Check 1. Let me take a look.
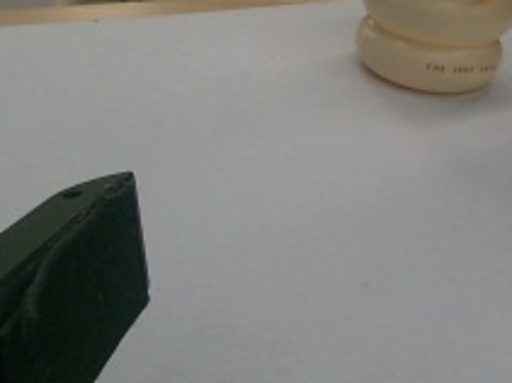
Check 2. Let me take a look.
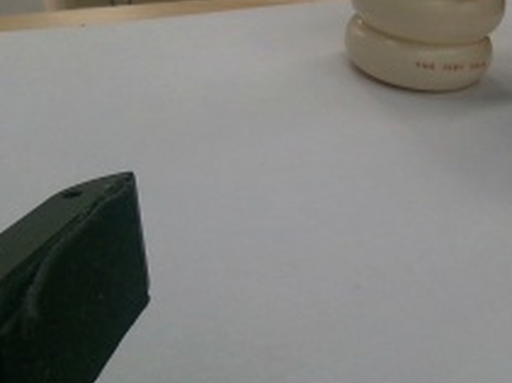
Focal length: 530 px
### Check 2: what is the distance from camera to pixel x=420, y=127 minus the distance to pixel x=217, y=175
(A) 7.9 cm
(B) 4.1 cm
(B)

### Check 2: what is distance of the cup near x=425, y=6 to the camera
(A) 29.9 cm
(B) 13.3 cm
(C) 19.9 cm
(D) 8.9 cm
(A)

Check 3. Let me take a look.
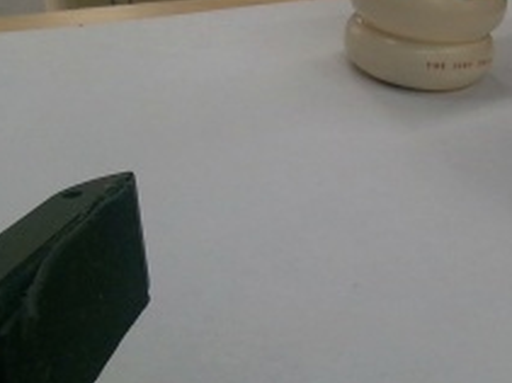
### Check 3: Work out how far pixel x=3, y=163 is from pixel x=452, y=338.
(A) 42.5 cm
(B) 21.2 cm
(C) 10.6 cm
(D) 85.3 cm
(B)

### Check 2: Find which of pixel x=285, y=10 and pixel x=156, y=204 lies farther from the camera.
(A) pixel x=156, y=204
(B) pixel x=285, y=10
(B)

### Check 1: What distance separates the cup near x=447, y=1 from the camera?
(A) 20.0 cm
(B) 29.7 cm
(B)

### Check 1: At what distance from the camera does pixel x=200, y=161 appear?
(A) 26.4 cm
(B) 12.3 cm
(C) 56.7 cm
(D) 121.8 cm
(A)

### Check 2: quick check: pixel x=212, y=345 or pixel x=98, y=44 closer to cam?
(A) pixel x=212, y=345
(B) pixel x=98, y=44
(A)

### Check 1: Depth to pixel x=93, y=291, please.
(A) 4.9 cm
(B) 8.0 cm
(B)

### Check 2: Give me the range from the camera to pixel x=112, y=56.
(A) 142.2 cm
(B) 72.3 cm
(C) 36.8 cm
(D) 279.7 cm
(C)

